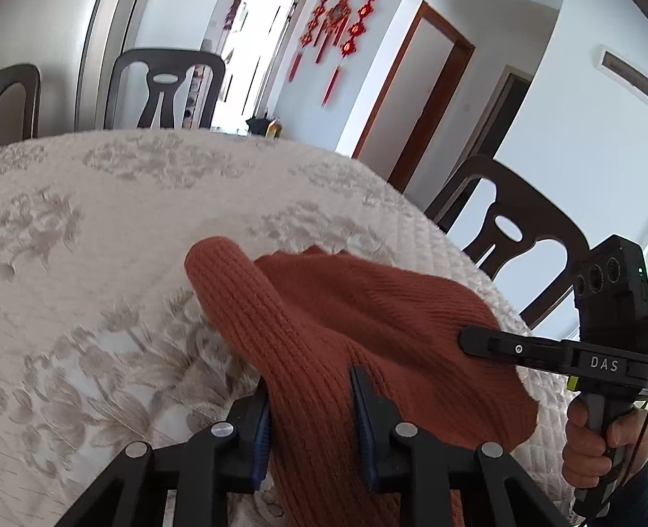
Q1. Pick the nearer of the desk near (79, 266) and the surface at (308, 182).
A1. desk near (79, 266)

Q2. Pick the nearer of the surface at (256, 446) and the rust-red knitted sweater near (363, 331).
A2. surface at (256, 446)

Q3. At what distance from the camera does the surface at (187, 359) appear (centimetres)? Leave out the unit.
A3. 15.2

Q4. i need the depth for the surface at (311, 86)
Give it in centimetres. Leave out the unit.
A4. 255.2

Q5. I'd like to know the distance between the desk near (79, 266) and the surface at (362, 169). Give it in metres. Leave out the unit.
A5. 0.559

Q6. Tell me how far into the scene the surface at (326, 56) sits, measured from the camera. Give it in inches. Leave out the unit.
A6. 91.3

